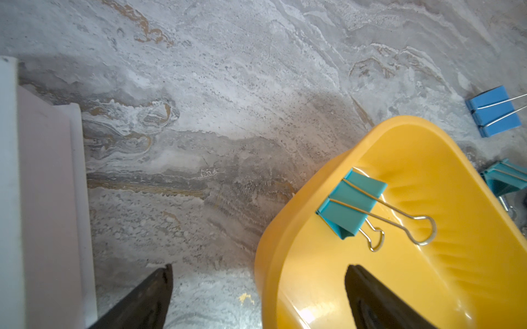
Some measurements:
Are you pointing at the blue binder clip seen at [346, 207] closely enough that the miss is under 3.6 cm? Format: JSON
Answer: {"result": false}
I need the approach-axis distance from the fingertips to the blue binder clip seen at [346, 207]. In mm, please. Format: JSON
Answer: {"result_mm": 48}
